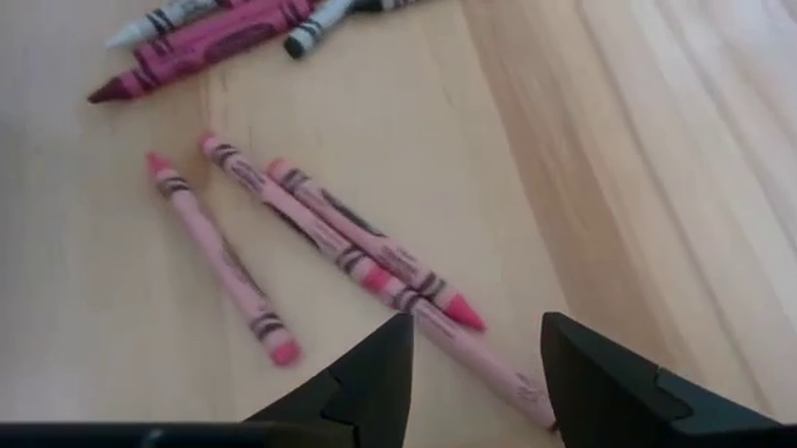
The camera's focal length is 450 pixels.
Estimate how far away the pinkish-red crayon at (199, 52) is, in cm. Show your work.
Actual size ~ 1.8 cm
Endpoints: (188, 27), (206, 67)
Size in pixels = sqrt((206 - 188)**2 + (67 - 27)**2) = 44 px
Distance from the camera = focal length * actual size / size in pixels = 450 * 1.8 / 44 = 18.4 cm
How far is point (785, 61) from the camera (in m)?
0.192
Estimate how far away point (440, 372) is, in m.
0.141
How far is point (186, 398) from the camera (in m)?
0.135
